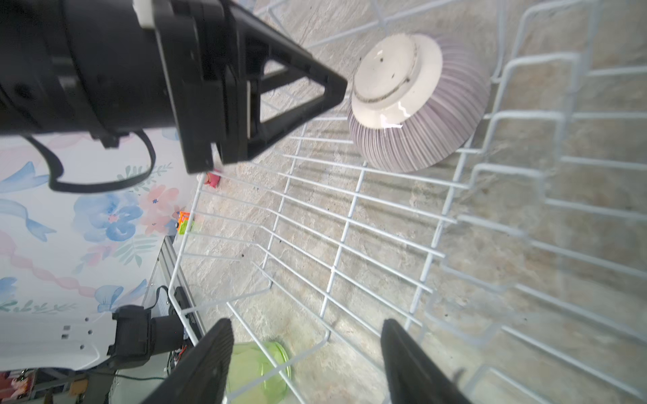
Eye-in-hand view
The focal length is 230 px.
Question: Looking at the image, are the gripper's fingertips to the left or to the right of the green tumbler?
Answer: right

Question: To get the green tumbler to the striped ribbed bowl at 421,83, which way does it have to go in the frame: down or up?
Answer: up

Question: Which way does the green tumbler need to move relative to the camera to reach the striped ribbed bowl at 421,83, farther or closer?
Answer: closer

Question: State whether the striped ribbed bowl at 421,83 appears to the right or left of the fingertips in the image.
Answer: right

